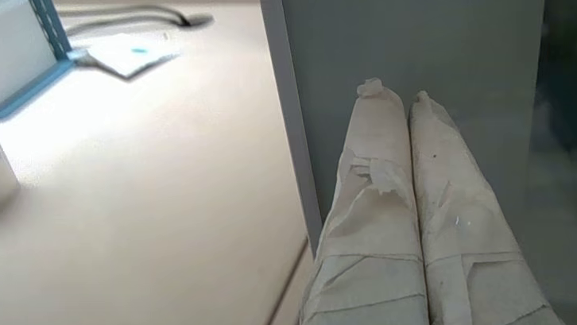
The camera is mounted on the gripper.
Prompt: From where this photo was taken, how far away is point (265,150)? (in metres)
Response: 0.518

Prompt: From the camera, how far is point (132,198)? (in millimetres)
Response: 489

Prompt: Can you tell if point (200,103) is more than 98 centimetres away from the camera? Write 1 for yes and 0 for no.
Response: 0

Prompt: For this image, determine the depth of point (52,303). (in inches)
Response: 15.7

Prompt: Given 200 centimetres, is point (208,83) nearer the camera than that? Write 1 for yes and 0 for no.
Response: 1

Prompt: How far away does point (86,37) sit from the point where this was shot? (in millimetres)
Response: 846

